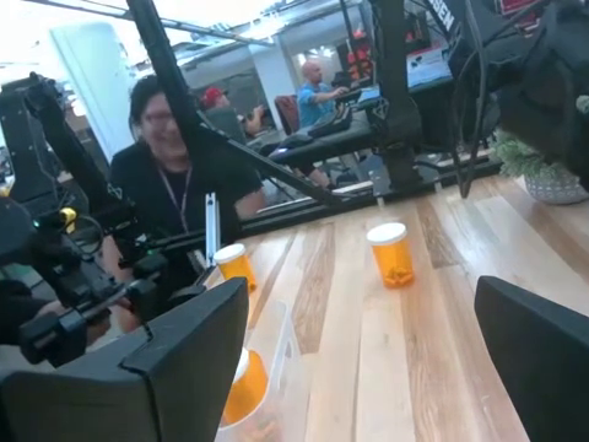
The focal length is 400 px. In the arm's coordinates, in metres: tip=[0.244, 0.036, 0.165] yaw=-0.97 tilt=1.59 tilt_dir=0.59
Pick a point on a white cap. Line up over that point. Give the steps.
White cap: at (388, 233)
Spot straight below the gripper: below the picture
Offset right in the picture ≈ 0.031 m
Offset up in the picture ≈ 0.326 m
Picture right, in the arm's axes = (cos(yaw), sin(yaw)) = (cos(-0.97), sin(-0.97)) = (0.565, -0.825)
Picture up, in the arm's axes = (-sin(yaw), cos(yaw)) = (0.825, 0.565)
Move = offset right × picture right + offset up × picture up = 0.031 × (0.565, -0.825) + 0.326 × (0.825, 0.565) = (0.286, 0.159) m
Target = tip + move = (0.244, 0.036) + (0.286, 0.159) = (0.530, 0.195) m
Distance to move = √(0.286² + 0.159²) = 0.327 m
Lined up already (within 0.02 m)? 0.327 ≥ 0.02, so no
